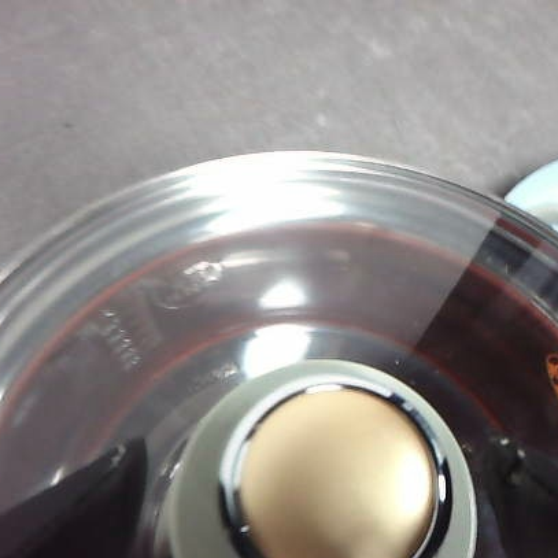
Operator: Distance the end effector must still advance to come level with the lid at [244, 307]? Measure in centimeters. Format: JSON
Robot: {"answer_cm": 11.3}
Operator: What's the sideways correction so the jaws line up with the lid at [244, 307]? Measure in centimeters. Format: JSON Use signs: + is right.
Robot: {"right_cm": -2.8}
